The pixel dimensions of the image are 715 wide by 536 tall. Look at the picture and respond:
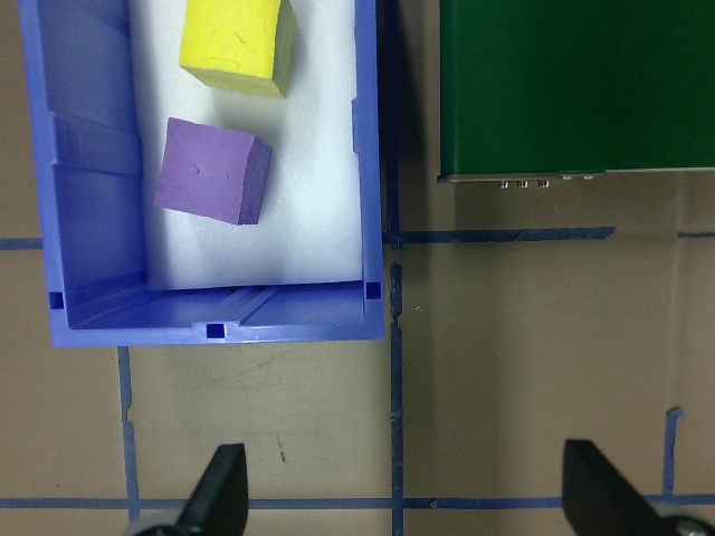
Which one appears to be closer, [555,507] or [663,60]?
[663,60]

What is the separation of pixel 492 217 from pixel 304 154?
0.532ft

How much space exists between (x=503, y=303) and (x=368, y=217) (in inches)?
7.29

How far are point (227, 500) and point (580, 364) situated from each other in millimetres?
389

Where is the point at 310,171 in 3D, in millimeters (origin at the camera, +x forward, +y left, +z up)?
(404, 40, 76)

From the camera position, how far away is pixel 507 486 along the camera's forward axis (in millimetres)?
457

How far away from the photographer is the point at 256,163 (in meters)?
0.363

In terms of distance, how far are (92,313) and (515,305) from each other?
322mm

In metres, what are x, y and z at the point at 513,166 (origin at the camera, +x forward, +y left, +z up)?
(0.359, -0.105, 0.071)

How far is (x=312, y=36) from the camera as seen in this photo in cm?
39.3

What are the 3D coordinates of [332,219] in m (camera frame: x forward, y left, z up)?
(0.406, 0.023, 0.039)

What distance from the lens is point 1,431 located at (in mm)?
471

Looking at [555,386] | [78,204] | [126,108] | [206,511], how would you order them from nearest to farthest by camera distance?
[206,511] < [78,204] < [126,108] < [555,386]

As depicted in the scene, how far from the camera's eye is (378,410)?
17.87 inches

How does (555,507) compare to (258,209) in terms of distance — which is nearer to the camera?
(258,209)

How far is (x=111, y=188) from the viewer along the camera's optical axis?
36.5 cm

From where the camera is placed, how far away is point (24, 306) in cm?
45.6

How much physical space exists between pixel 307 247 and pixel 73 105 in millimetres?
184

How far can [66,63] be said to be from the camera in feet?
1.050

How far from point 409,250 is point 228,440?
23.4cm

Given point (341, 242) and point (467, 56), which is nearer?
point (467, 56)

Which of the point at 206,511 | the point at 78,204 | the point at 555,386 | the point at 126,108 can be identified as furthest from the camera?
the point at 555,386

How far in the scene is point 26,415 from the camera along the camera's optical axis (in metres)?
0.468
